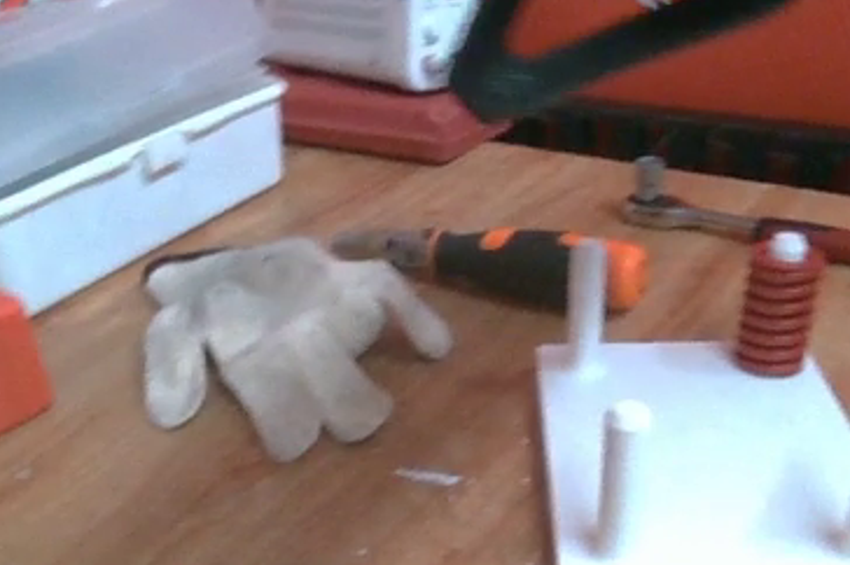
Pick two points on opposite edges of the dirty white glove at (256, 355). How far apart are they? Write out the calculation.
Physical size ≈ 14.7 cm
Endpoints: (145, 376), (441, 321)
Size in pixels = √((441 - 145)² + (376 - 321)²) = 301 px
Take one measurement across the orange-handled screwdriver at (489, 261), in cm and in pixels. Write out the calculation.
Physical size ≈ 3.2 cm
Endpoints: (487, 289), (492, 229)
Size in pixels = √((492 - 487)² + (289 - 229)²) = 60 px
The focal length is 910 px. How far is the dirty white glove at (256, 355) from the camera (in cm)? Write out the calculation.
Depth = focal length · physical size / size in pixels = 910 · 14.7 / 301 = 44.4 cm
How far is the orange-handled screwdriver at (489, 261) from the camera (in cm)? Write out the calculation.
Depth = focal length · physical size / size in pixels = 910 · 3.2 / 60 = 48.5 cm
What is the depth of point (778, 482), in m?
0.331
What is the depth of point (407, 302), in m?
0.449
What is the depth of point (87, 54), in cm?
50.4
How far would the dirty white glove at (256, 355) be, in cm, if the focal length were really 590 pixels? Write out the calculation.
Depth = focal length · physical size / size in pixels = 590 · 14.7 / 301 = 28.8 cm
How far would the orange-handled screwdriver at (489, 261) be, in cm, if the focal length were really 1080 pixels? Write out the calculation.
Depth = focal length · physical size / size in pixels = 1080 · 3.2 / 60 = 57.6 cm
